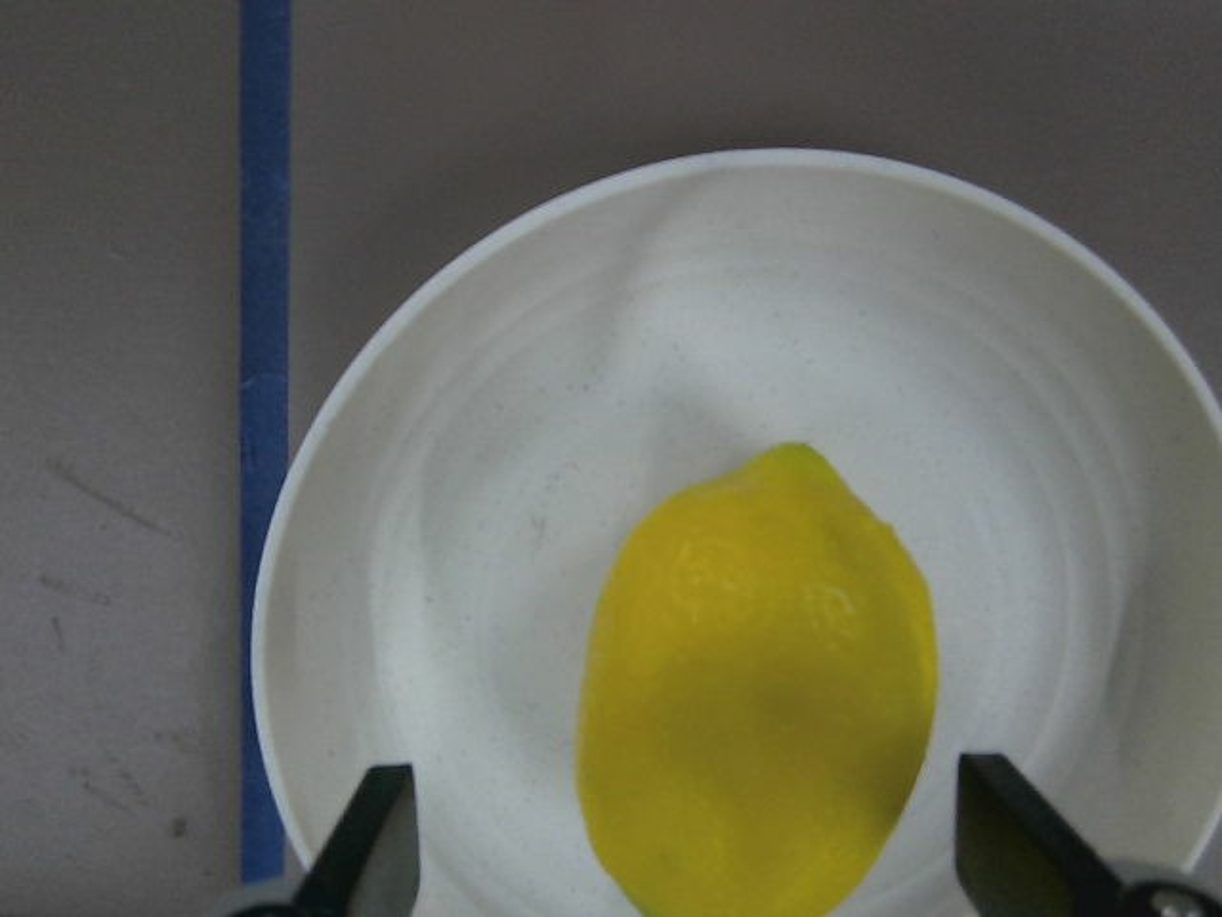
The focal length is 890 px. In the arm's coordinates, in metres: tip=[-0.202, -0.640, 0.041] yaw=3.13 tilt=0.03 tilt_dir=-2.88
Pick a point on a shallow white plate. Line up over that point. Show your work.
Shallow white plate: at (478, 478)
Where the gripper would land: (680, 778)
Gap right in the picture ≈ -0.038 m
Gap up in the picture ≈ 0.052 m
Picture right, in the arm's axes = (cos(yaw), sin(yaw)) = (cos(3.13), sin(3.13)) = (-1.000, 0.012)
Picture up, in the arm's axes = (-sin(yaw), cos(yaw)) = (-0.012, -1.000)
Move = gap right × picture right + gap up × picture up = -0.038 × (-1.000, 0.012) + 0.052 × (-0.012, -1.000) = (0.037, -0.052) m
New position = tip + move = (-0.202, -0.640) + (0.037, -0.052) = (-0.165, -0.692) m
Length of the move = √(0.037² + (-0.052)²) = 0.064 m
Lined up before moving (within 0.02 m)? 0.064 ≥ 0.02, so no
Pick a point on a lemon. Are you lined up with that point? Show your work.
Lemon: at (760, 686)
Where the gripper would land: (680, 778)
Gap right in the picture ≈ 0.011 m
Gap up in the picture ≈ 0.024 m
Picture right, in the arm's axes = (cos(yaw), sin(yaw)) = (cos(3.13), sin(3.13)) = (-1.000, 0.012)
Picture up, in the arm's axes = (-sin(yaw), cos(yaw)) = (-0.012, -1.000)
Move = gap right × picture right + gap up × picture up = 0.011 × (-1.000, 0.012) + 0.024 × (-0.012, -1.000) = (-0.011, -0.024) m
New position = tip + move = (-0.202, -0.640) + (-0.011, -0.024) = (-0.213, -0.664) m
Length of the move = √((-0.011)² + (-0.024)²) = 0.026 m
Lined up (within 0.02 m)? 0.026 ≥ 0.02, so no
